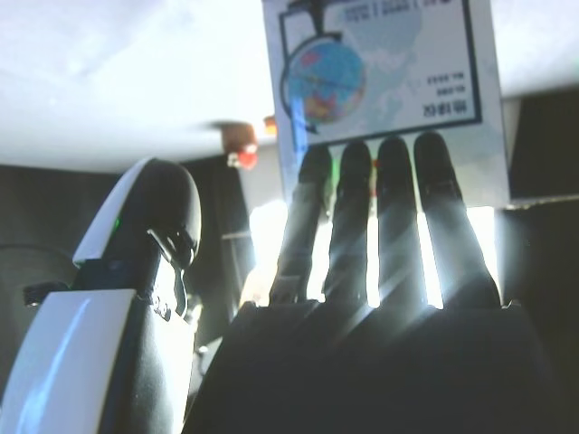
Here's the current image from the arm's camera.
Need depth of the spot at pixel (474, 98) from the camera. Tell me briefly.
Roughly 18.0 centimetres from the viewpoint.
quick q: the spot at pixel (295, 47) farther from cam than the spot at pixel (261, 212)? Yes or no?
No
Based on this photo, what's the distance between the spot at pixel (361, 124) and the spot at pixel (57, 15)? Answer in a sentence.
I get 23.5 centimetres.
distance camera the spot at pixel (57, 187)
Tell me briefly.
Looks like 71.4 centimetres.
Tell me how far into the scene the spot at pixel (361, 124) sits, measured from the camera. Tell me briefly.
Approximately 19.6 centimetres.
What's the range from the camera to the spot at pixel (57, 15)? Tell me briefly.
Somewhere near 19.6 centimetres.
